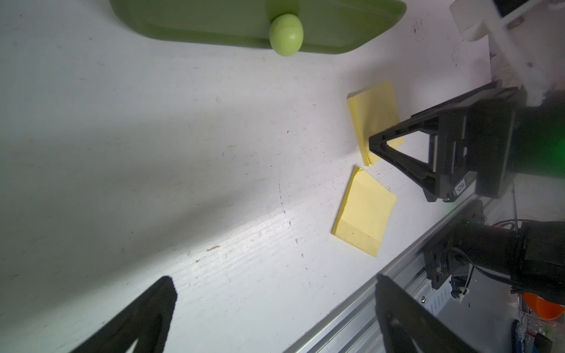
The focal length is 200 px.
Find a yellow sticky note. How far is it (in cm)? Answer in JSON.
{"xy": [367, 204], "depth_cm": 23.4}
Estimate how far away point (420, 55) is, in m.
0.288
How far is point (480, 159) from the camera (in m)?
0.142
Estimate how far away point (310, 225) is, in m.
0.199
